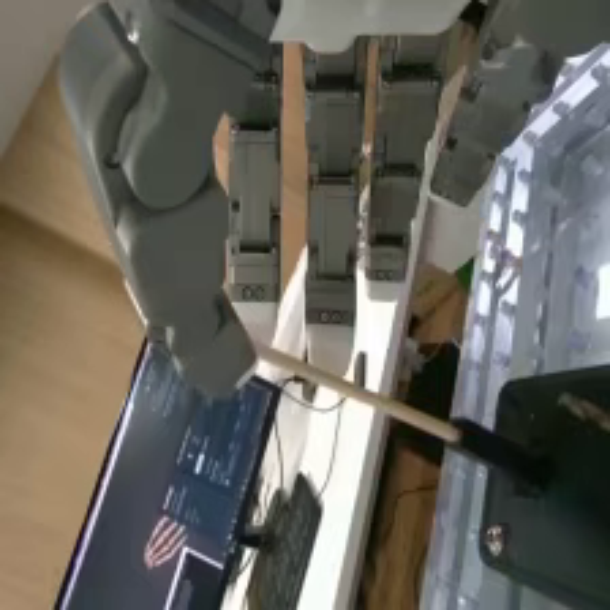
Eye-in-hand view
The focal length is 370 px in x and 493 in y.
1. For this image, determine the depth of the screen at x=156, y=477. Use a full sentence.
In camera coordinates, the screen at x=156, y=477 has a depth of 0.819 m.
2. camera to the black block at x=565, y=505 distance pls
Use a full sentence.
In this image, the depth of the black block at x=565, y=505 is roughly 0.148 m.
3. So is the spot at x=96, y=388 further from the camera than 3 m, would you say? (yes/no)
No.
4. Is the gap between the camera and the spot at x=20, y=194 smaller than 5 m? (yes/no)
Yes.
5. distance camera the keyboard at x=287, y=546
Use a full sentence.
Seen from the camera, the keyboard at x=287, y=546 lies at a depth of 0.692 m.
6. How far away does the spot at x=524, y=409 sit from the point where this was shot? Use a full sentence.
The range from the camera to the spot at x=524, y=409 is 0.181 m.
